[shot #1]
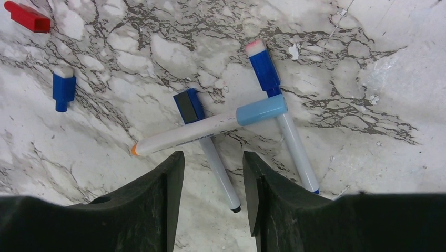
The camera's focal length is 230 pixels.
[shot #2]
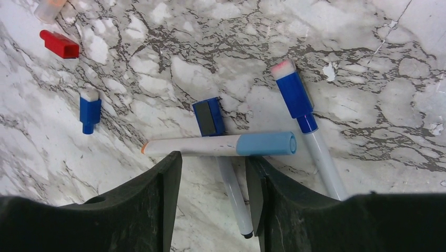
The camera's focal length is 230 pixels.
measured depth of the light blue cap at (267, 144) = 12.0 centimetres.
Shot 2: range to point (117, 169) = 21.7 centimetres.
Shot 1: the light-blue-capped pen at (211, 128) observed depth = 15.0 centimetres.
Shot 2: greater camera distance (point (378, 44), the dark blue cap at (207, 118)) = The dark blue cap at (207, 118).
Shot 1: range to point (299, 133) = 15.5 centimetres.
